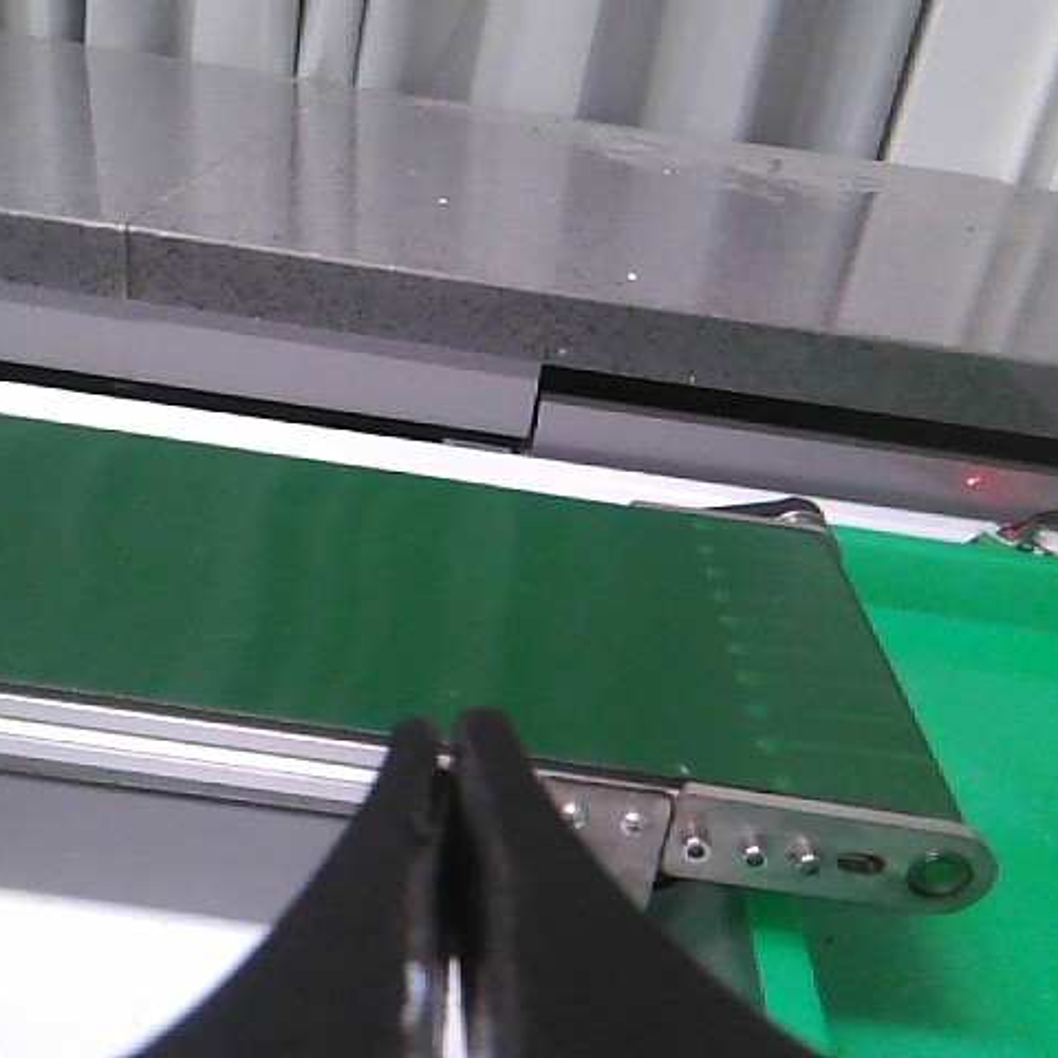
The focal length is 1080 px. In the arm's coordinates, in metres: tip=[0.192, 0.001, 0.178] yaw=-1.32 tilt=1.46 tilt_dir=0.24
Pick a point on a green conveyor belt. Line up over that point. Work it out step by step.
Green conveyor belt: at (298, 583)
Where the gripper would land: below the picture
Offset right in the picture ~ -0.040 m
Offset up in the picture ~ 0.198 m
Picture right, in the arm's axes = (cos(yaw), sin(yaw)) = (cos(-1.32), sin(-1.32)) = (0.248, -0.969)
Picture up, in the arm's axes = (-sin(yaw), cos(yaw)) = (0.969, 0.248)
Move = offset right * picture right + offset up * picture up = -0.040 * (0.248, -0.969) + 0.198 * (0.969, 0.248) = (0.182, 0.088) m
Target = tip + move = (0.192, 0.001) + (0.182, 0.088) = (0.374, 0.089) m
Distance to move = sqrt(0.182**2 + 0.088**2) = 0.202 m
Lined up already (within 0.02 m)? 0.202 >= 0.02, so no
